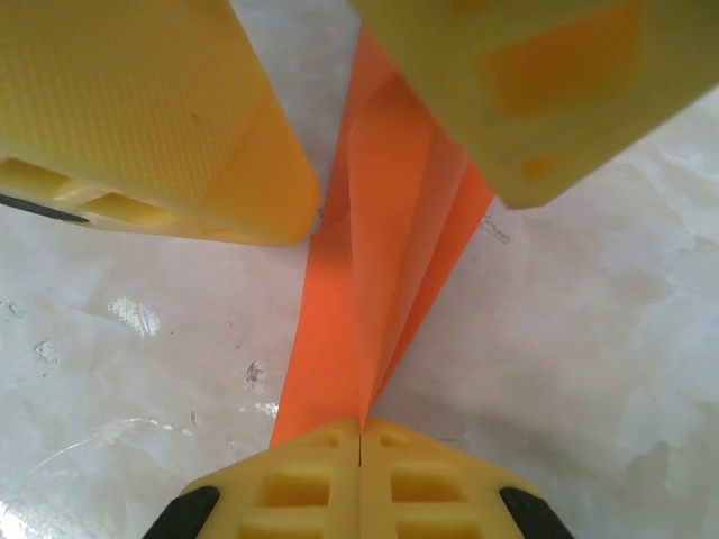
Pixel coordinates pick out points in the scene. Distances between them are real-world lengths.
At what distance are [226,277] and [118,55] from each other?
0.08 m

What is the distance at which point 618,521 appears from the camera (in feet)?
0.34

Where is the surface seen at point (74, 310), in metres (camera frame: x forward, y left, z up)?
(0.118, 0.077, -0.010)

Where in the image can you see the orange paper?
(376, 236)

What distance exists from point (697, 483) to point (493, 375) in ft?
0.18

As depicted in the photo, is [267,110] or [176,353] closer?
[267,110]

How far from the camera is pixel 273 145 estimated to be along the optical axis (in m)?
0.07

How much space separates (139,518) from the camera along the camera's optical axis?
99 mm

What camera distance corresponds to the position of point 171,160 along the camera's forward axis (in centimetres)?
5.1

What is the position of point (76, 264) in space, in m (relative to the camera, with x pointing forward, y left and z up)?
(0.123, 0.079, 0.003)

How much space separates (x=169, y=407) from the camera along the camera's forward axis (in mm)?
109

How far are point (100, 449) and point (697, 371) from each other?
0.15 metres

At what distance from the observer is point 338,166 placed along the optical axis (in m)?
0.14

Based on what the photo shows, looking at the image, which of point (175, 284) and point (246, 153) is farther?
point (175, 284)

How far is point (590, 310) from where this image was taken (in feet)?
0.40

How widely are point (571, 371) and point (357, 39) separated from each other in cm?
13.2

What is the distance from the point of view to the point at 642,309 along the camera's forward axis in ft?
0.41
